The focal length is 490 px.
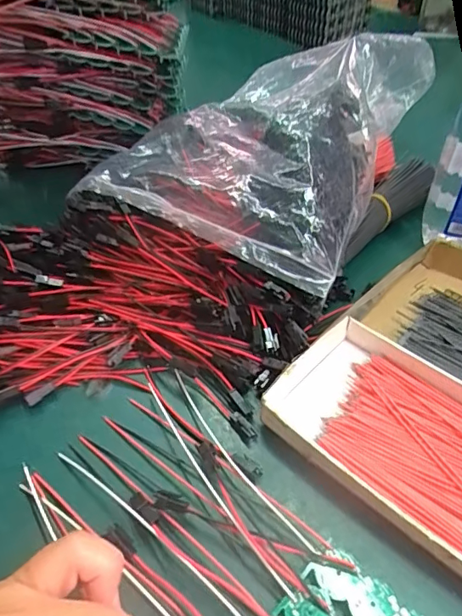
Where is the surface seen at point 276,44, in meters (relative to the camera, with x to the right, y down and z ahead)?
(0.072, -0.416, 0.770)

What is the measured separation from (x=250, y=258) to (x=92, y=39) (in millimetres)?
262

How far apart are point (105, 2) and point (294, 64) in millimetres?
198

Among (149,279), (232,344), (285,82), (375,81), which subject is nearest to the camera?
(232,344)

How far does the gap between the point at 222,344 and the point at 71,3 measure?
1.024 ft

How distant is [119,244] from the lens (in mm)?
354

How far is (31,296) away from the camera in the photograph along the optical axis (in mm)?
345

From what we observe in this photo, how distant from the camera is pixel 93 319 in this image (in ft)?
1.102

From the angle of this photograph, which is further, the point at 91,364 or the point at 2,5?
the point at 2,5

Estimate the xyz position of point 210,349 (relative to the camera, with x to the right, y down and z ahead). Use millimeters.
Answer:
(-13, 26, 311)

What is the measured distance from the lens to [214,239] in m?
0.314

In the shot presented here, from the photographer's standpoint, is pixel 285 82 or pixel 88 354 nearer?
pixel 88 354

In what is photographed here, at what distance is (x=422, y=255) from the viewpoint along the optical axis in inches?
14.63

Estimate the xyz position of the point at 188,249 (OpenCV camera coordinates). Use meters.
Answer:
(-0.031, -0.043, 0.354)

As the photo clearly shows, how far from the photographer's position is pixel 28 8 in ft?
1.304

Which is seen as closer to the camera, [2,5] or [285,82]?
[2,5]

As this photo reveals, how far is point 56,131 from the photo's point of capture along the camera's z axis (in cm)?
47.9

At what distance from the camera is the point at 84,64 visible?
1.407 ft

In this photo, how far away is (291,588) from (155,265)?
0.719ft

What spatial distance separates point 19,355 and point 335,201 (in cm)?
22.9

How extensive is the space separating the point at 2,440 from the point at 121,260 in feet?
0.464

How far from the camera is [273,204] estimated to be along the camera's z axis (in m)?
0.320

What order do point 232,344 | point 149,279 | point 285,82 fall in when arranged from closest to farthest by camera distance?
1. point 232,344
2. point 149,279
3. point 285,82
